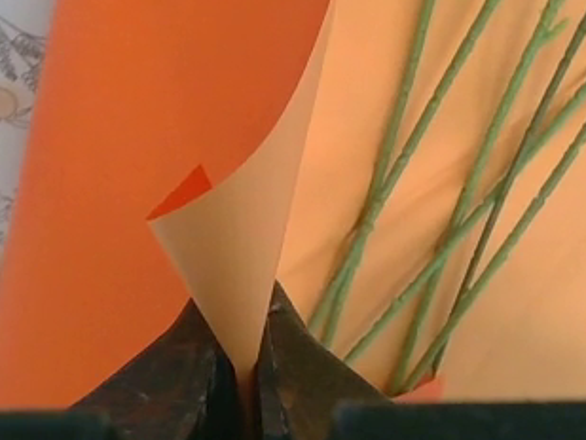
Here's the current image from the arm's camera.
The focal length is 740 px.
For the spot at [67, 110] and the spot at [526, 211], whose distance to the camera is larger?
spot at [526, 211]
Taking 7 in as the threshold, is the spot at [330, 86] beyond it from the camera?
Yes.
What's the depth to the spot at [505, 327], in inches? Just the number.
16.9
